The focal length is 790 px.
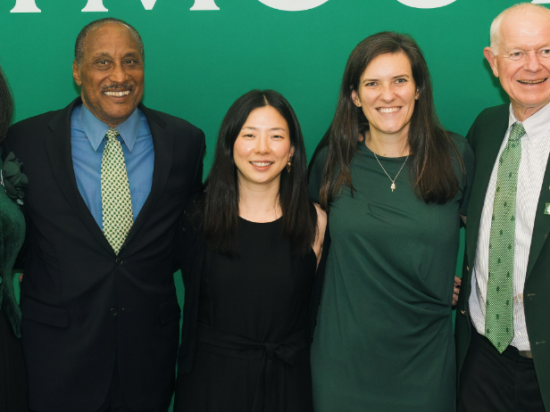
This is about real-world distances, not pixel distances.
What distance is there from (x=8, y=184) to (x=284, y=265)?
0.87 meters

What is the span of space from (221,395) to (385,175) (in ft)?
2.77

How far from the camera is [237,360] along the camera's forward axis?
2.40 m

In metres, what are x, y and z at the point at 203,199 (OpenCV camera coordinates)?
(-0.23, -0.02, 2.51)

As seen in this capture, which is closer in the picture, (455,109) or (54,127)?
(54,127)

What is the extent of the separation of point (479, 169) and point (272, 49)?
0.89 metres

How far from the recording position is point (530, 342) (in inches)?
90.8

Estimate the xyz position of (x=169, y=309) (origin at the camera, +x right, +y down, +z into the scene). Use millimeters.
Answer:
(-339, 328, 2487)

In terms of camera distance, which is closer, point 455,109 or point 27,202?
point 27,202

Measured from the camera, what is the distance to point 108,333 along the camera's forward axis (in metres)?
2.36

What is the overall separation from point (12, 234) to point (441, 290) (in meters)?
1.30

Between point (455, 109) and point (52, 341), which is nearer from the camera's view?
point (52, 341)

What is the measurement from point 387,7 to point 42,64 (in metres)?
1.29

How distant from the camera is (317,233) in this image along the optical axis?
8.19 ft

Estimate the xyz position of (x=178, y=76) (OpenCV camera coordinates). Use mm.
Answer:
(-365, -487, 2909)

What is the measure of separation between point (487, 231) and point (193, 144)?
958mm

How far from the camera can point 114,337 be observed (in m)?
2.38

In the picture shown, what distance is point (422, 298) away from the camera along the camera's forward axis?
7.98 feet

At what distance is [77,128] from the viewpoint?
247 centimetres

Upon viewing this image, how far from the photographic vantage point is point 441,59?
2.96 m

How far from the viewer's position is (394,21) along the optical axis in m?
2.92
